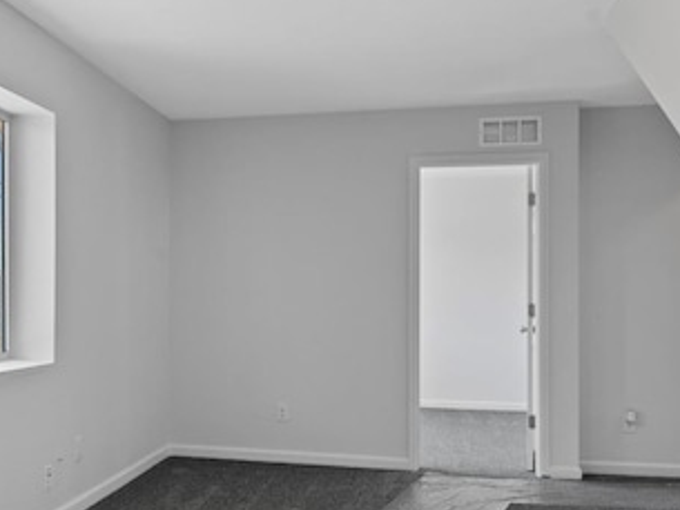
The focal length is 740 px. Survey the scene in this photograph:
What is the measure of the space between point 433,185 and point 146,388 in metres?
4.26

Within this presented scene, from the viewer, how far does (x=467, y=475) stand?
4926 millimetres

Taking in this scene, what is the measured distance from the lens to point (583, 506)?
4228 mm

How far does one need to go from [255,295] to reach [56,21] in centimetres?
241

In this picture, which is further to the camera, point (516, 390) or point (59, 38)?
point (516, 390)

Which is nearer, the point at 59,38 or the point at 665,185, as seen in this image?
the point at 59,38

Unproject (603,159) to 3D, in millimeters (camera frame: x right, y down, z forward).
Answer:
(1725, -620, 5279)

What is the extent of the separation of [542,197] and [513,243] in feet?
9.68

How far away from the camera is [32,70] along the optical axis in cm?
338

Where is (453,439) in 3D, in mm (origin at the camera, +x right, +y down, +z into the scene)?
(920, 1545, 6170)

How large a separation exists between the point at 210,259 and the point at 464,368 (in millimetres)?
3618

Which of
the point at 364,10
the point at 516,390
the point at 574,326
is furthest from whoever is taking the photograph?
the point at 516,390

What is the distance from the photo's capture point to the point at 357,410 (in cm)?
512

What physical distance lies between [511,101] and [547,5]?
5.09 ft

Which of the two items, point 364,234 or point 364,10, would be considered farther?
point 364,234

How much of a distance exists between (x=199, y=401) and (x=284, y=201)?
1.58 metres

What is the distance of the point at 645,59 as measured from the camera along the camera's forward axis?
330 cm

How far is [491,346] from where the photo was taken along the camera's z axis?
7.90 metres

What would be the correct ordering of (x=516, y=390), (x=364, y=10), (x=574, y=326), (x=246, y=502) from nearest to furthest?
(x=364, y=10) < (x=246, y=502) < (x=574, y=326) < (x=516, y=390)

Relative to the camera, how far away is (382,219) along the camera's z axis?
5.18 m

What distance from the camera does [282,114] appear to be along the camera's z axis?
5294 mm

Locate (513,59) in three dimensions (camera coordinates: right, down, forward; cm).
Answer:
(91, -104, 425)

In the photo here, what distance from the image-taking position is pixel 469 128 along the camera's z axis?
5.18 m
